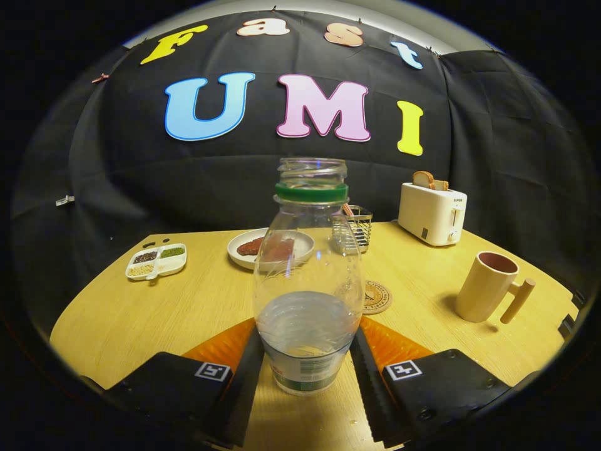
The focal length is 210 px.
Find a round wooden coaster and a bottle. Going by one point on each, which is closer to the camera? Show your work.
Round wooden coaster: at (376, 292), depth ≈ 29.6 cm
Bottle: at (309, 279), depth ≈ 8.7 cm
Depths: 8.7 < 29.6
Closer to the camera: bottle
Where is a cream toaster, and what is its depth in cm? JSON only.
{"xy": [432, 208], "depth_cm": 46.1}
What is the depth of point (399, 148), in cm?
73.0
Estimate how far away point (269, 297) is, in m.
0.093
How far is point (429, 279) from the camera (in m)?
0.331
